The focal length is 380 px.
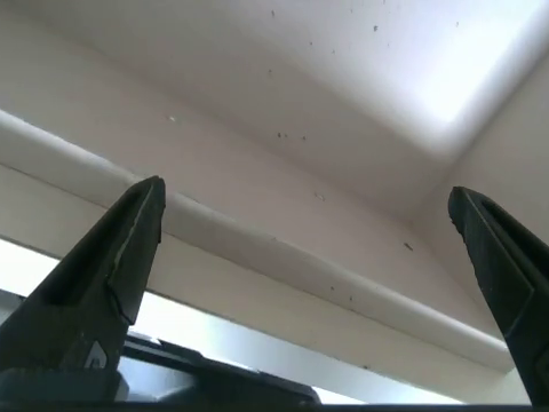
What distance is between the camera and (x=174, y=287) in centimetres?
13.3

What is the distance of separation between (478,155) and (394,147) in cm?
6.0

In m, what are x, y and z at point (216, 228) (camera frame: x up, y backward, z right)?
(-0.009, -0.149, -0.023)

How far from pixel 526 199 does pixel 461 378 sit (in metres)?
0.11

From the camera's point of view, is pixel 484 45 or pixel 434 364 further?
pixel 484 45

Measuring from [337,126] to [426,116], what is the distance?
68 mm

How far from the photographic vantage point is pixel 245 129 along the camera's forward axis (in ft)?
0.85

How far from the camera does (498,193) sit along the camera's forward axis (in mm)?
240

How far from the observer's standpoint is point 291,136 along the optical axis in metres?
0.27

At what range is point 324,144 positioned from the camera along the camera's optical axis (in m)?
0.28

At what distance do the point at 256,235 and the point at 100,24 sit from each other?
0.556 ft

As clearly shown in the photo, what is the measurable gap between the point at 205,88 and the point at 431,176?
18.5 cm

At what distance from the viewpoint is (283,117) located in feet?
0.86

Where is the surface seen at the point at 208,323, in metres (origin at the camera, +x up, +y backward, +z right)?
(-0.042, -0.133, -0.023)

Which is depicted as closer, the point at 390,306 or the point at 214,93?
the point at 390,306

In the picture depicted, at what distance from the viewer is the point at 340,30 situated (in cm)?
24.3

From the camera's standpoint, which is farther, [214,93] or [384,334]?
[214,93]

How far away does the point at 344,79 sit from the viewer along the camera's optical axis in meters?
0.26

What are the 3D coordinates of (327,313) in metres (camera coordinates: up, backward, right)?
(-0.048, -0.166, 0.024)

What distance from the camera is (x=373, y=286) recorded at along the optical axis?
0.568 ft

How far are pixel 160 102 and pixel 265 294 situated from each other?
0.427ft
